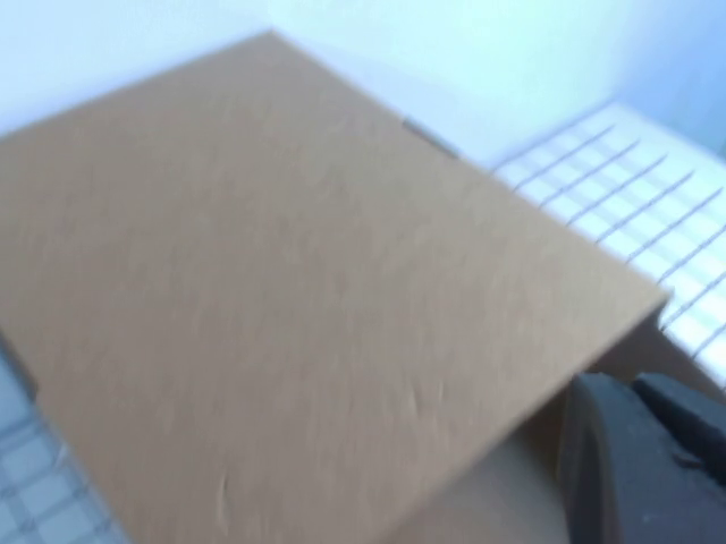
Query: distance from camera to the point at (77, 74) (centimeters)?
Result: 48.0 cm
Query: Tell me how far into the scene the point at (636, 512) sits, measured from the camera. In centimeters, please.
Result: 7.6 cm
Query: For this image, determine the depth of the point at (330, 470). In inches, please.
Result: 11.9 in
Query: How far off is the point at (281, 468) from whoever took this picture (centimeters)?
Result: 30.2 cm
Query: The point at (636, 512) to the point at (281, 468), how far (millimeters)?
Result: 241 mm
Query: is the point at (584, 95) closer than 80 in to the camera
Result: Yep
